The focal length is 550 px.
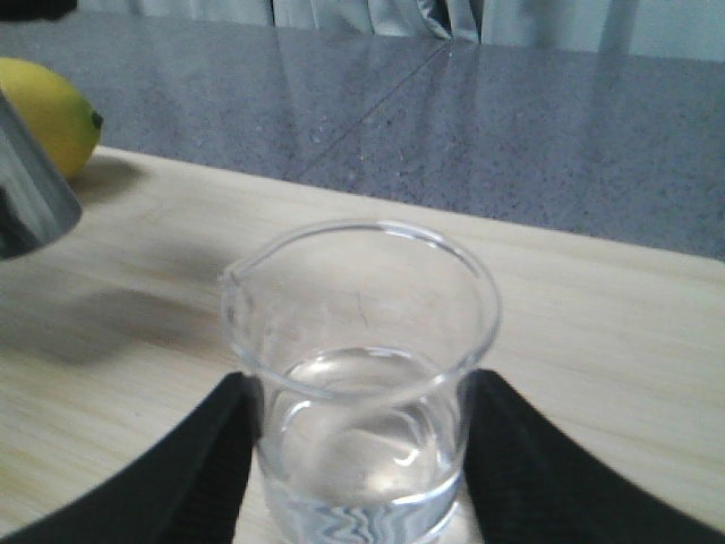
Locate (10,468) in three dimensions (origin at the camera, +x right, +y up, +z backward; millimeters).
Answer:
(-95, -56, -149)

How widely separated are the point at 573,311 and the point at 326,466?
109 millimetres

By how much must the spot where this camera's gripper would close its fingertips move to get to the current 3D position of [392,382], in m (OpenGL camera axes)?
(0.006, 0.000, -0.026)

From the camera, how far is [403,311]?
148mm

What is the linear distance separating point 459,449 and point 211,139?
0.298m

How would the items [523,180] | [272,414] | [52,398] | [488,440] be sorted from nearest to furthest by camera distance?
[488,440] → [272,414] → [52,398] → [523,180]

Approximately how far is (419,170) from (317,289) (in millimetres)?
203

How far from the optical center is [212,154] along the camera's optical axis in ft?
1.150

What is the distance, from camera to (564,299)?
0.196 meters

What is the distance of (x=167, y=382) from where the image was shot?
172 mm

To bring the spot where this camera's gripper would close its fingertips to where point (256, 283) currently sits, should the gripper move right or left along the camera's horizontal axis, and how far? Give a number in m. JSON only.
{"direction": "left", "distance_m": 0.024}

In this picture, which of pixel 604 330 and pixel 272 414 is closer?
pixel 272 414

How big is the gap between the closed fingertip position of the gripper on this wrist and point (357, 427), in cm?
1.4

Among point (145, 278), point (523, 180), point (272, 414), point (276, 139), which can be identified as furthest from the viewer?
point (276, 139)

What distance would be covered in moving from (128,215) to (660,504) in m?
0.238

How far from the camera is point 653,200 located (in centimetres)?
28.4

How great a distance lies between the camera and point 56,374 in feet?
0.577

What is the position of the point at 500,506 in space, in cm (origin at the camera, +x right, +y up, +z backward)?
(2.2, -4.1, -9.4)

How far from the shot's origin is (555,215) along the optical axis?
275mm

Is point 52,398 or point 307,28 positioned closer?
point 52,398

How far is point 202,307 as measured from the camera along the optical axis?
0.200m

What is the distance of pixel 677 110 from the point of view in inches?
14.99

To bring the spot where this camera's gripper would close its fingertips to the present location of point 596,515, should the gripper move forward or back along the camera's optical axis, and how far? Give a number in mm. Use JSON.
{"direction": "back", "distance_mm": 50}

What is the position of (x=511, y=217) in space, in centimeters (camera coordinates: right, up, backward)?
(7.2, 2.1, -27.6)

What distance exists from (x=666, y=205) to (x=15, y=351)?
0.288 meters

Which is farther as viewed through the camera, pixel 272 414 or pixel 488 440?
pixel 272 414

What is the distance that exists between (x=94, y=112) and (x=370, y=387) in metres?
0.213
